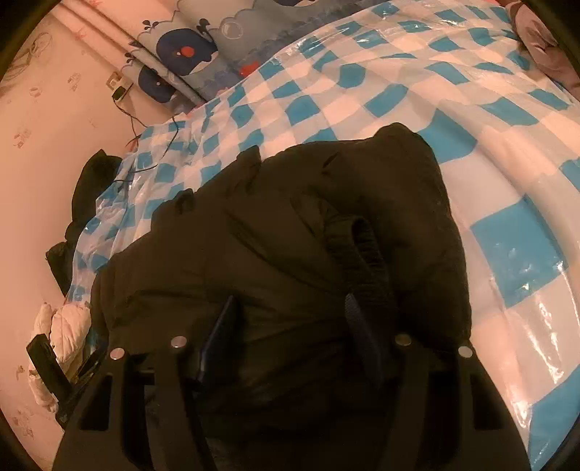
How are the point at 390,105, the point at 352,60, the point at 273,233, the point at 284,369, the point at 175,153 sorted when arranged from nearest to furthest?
1. the point at 284,369
2. the point at 273,233
3. the point at 390,105
4. the point at 352,60
5. the point at 175,153

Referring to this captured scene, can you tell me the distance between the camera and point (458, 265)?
0.294 feet

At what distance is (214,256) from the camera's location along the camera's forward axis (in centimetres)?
14.5

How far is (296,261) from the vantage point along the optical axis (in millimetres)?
128

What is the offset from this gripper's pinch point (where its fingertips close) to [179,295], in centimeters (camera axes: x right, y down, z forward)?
(-8.1, 0.0, 1.4)

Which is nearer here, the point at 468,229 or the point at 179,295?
the point at 468,229

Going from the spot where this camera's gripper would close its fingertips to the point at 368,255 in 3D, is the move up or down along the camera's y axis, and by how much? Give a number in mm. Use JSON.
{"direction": "up", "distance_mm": 31}

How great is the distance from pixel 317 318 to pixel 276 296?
0.085 ft

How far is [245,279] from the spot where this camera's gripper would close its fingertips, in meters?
0.033

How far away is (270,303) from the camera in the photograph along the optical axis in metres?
0.123

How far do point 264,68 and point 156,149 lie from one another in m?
0.401

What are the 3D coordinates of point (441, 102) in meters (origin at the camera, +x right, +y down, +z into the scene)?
(0.157, -0.149, 0.160)

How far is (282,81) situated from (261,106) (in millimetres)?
80

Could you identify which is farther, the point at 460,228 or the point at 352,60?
the point at 352,60

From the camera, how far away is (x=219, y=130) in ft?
1.559

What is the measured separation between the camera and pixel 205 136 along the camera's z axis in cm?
51.3

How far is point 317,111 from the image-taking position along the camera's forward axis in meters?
0.311

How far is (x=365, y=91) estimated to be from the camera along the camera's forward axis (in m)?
0.254

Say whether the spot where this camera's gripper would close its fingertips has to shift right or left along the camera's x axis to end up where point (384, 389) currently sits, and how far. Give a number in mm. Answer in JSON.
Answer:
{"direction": "right", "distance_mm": 30}

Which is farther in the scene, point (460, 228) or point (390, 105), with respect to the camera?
point (390, 105)

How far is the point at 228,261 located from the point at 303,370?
81 millimetres

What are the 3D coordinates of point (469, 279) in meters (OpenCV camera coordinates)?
(0.108, 0.021, 0.104)

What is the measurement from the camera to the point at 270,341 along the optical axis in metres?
0.113

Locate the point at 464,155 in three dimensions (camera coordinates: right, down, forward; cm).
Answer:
(14.3, -7.4, 13.4)

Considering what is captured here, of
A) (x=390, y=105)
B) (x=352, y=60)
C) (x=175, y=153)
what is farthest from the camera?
(x=175, y=153)

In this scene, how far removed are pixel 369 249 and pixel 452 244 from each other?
0.047 m

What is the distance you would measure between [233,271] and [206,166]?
40.6cm
